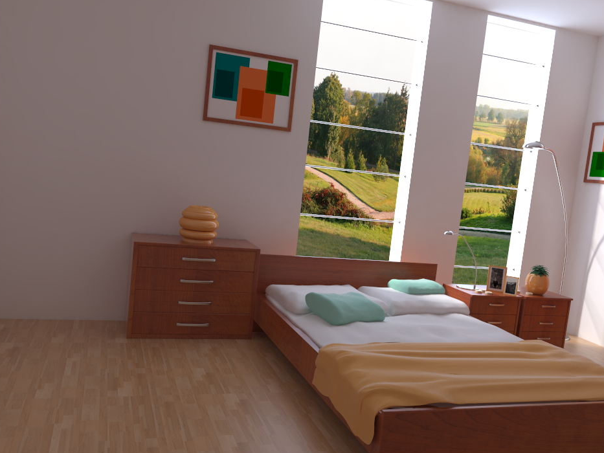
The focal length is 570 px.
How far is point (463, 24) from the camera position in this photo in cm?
455

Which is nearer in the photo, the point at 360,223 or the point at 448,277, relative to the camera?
the point at 448,277

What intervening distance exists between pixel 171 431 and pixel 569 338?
3.69 metres

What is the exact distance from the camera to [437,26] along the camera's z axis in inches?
176

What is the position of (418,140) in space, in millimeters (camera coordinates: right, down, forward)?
(924, -680, 4553)

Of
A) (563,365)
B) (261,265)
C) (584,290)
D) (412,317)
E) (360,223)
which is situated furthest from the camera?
(360,223)

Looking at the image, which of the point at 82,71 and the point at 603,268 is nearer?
the point at 82,71

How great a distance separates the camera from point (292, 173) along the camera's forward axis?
14.0 ft

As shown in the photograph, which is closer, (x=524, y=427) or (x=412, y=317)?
(x=524, y=427)

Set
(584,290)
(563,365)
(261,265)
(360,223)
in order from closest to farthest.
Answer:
1. (563,365)
2. (261,265)
3. (584,290)
4. (360,223)

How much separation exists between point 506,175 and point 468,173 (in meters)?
0.45

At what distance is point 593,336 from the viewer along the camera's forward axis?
4814mm

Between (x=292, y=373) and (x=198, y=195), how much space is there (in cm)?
146

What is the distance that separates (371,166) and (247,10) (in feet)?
9.95

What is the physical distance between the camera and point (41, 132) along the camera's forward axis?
12.1 feet

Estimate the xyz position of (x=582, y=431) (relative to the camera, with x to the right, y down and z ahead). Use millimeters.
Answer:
(1224, 893, 2499)

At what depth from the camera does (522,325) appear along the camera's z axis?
4240 mm

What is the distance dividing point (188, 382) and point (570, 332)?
11.8ft

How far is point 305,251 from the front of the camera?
6607 millimetres

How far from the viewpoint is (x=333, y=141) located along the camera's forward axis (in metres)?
6.54

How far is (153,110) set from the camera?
153 inches

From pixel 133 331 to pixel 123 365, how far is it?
0.49 metres

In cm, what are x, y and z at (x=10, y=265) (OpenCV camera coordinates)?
(-189, 25, 372)
